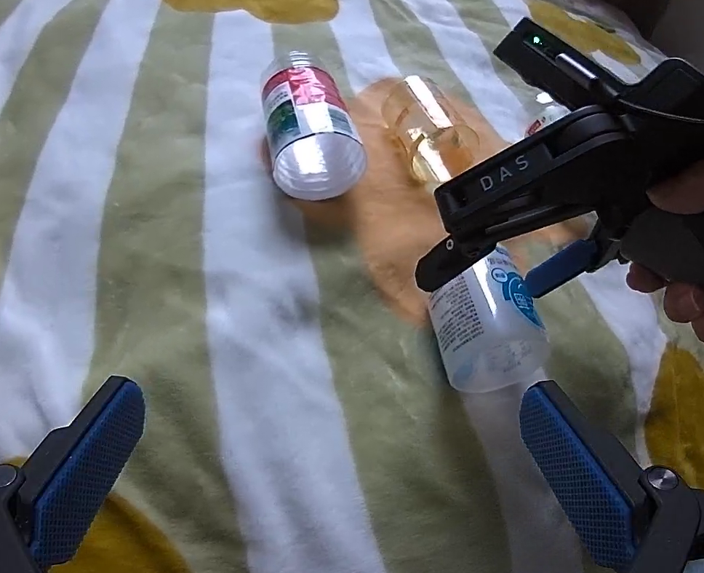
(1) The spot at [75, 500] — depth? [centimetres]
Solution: 7.4
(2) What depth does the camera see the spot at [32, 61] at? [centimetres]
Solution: 32.7
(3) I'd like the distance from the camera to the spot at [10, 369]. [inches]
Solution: 7.4
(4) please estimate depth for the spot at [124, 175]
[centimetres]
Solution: 28.8
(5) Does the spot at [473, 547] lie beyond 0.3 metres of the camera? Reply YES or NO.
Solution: NO
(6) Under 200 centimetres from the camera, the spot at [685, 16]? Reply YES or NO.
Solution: YES
